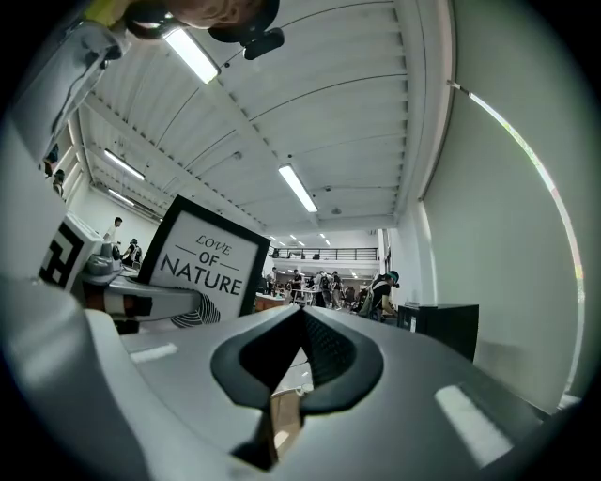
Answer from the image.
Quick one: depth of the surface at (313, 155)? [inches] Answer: Around 72.5in.
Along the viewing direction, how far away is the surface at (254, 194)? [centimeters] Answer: It's about 290.8cm away.
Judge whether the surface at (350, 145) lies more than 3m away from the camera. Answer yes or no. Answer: no
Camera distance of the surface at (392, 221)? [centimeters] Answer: 293.1cm, roughly.
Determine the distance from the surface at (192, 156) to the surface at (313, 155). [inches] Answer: Estimated: 82.4in.
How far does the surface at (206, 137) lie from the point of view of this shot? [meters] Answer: The surface at (206, 137) sits about 1.588m away.
